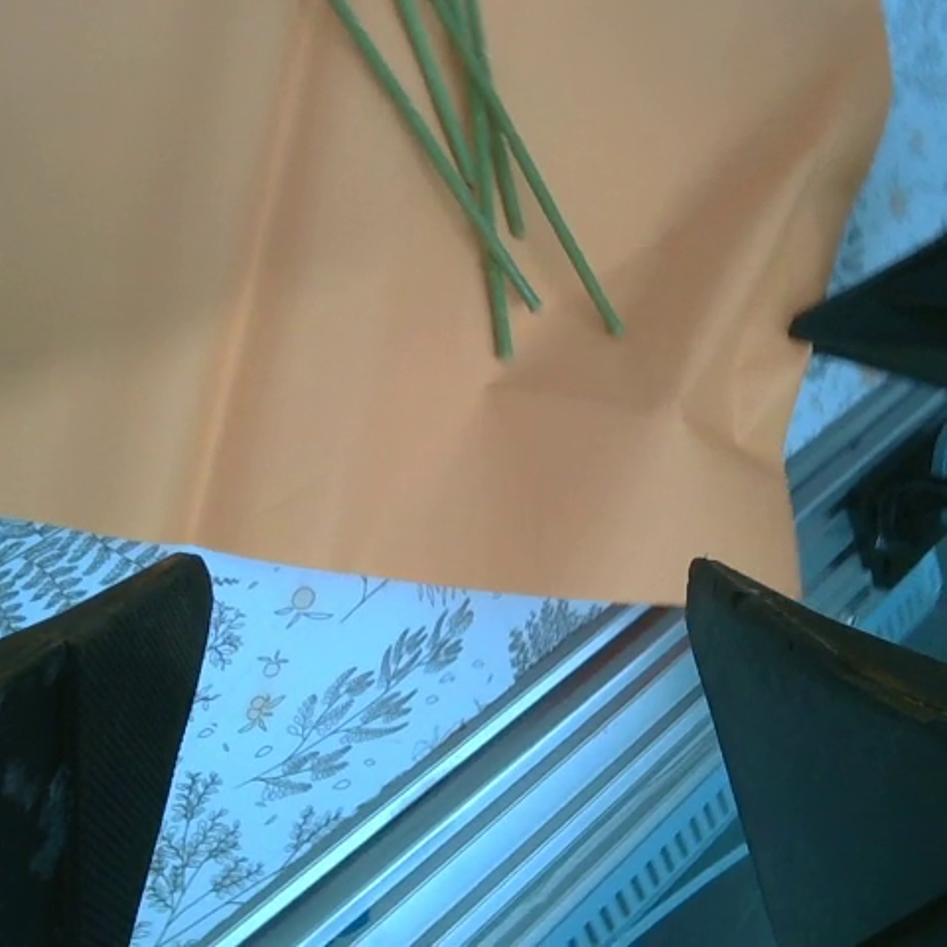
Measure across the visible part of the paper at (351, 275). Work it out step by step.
Physical span ≈ 19.0 cm
Opposite edges: (351, 42), (351, 571)
Span in the image = 571 − 42 = 529 px
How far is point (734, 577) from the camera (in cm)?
12.7
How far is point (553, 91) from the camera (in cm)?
31.7
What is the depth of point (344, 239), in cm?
27.7
